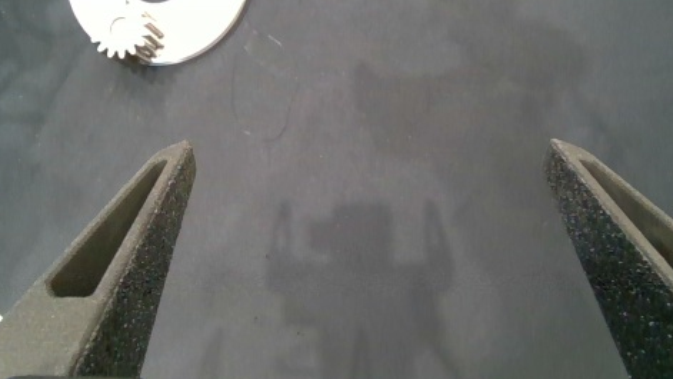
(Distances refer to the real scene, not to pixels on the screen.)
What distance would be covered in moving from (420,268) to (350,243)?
5.2cm

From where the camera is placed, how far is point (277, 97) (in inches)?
13.20

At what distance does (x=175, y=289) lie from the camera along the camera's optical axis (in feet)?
1.108

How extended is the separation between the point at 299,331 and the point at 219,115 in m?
0.166

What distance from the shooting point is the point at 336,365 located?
1.091 ft

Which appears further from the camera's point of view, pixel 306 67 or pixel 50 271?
pixel 306 67

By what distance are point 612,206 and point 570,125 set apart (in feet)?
0.843

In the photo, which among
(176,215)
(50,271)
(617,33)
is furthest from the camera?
(617,33)

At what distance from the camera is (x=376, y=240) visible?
0.332 m

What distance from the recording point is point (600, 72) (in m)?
0.326

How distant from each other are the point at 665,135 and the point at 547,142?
0.080 meters

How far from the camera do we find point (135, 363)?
0.294 feet

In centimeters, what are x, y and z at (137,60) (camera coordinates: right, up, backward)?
(-14.5, 9.4, -33.2)

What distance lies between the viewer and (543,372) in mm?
327

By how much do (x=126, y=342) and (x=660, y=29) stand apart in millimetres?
385

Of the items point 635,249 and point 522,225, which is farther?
point 522,225

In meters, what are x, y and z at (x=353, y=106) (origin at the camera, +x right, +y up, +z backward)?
(0.012, 0.060, -0.333)

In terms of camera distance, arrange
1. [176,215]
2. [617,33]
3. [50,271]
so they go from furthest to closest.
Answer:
1. [617,33]
2. [176,215]
3. [50,271]

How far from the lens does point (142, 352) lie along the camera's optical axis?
0.093 meters

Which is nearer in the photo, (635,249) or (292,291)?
(635,249)

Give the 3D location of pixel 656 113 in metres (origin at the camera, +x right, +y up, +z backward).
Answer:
(0.223, 0.053, -0.324)

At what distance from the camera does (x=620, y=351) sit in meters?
0.096

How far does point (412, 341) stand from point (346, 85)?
188mm
